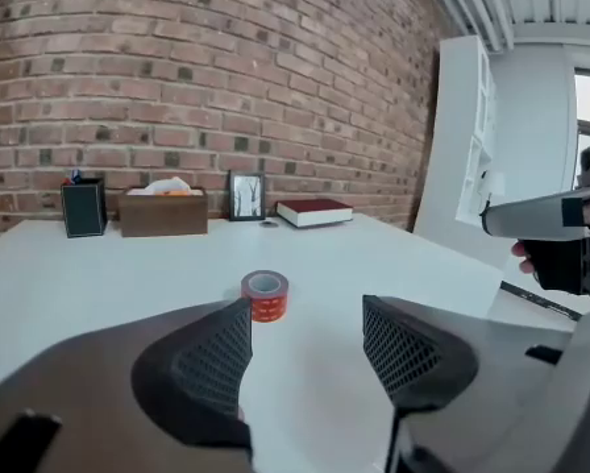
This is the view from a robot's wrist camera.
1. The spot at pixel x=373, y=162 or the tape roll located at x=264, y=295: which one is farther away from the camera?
The spot at pixel x=373, y=162, by depth.
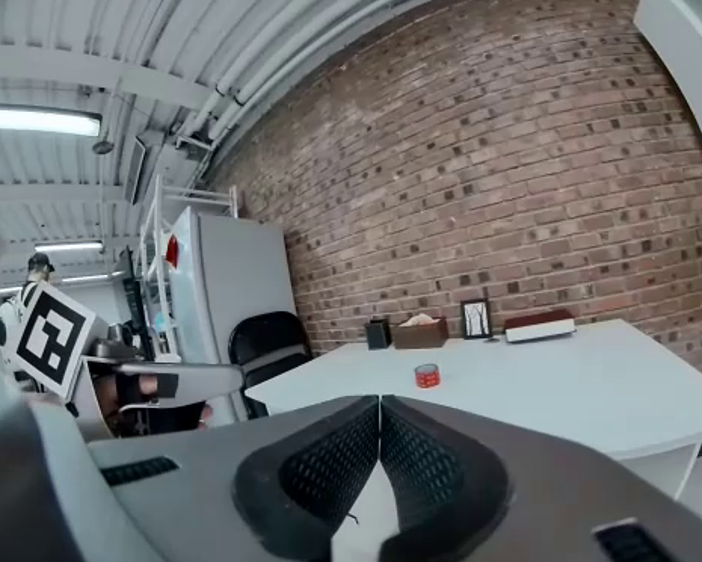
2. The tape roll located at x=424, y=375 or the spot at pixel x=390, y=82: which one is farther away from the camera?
The spot at pixel x=390, y=82, by depth.
